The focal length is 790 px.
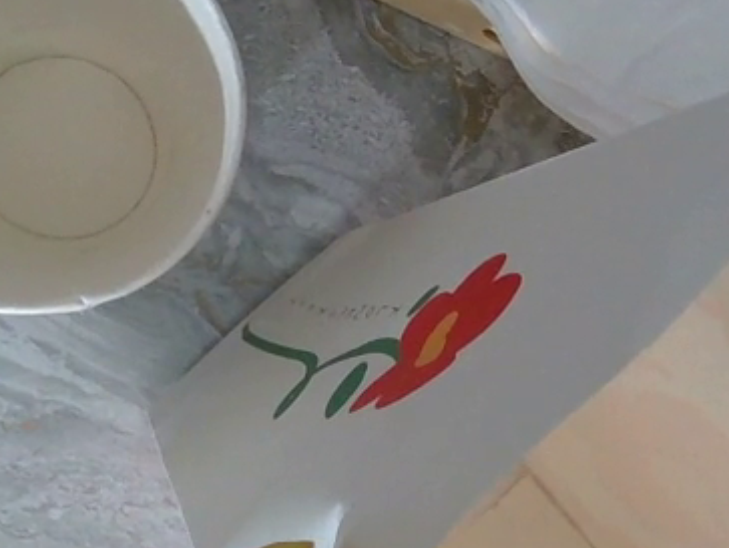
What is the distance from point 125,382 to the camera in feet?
1.052

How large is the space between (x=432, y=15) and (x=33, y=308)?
227 millimetres

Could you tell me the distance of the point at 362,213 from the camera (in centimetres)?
34.7

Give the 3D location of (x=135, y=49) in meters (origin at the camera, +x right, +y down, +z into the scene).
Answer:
(-0.067, -0.066, 0.230)

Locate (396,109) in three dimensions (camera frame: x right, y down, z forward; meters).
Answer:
(0.014, -0.072, 0.349)

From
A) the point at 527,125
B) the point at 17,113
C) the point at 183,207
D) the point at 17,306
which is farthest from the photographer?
the point at 527,125

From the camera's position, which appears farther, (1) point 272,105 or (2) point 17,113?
(1) point 272,105

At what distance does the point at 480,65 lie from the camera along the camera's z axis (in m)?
0.360

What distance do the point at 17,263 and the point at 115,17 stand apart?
0.073m

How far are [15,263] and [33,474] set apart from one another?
0.456 ft

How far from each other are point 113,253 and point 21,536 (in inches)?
6.82

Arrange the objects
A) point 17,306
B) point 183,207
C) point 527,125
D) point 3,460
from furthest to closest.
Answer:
point 527,125
point 3,460
point 183,207
point 17,306

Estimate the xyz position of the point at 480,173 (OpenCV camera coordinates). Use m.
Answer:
(0.053, -0.046, 0.363)

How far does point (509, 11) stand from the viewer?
298mm

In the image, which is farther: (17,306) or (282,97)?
(282,97)

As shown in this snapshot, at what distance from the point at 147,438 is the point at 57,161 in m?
0.125

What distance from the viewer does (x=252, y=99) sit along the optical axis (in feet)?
1.084

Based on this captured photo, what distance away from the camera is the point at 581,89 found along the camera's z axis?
31.4 cm

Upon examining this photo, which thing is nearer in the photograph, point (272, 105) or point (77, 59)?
point (77, 59)

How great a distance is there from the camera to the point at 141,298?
12.63 inches

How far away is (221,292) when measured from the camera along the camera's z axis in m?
0.331

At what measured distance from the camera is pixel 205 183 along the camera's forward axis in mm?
182
